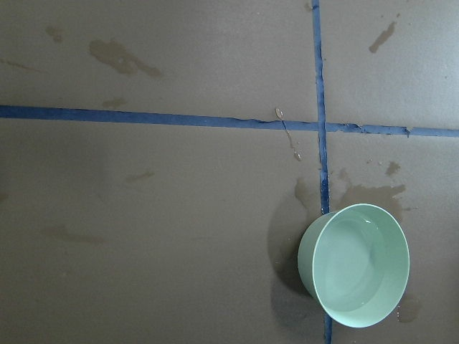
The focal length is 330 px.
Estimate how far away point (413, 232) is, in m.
0.407
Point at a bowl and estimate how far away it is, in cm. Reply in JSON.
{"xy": [354, 254], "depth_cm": 36.4}
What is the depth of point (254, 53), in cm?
34.6
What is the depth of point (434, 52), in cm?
43.6
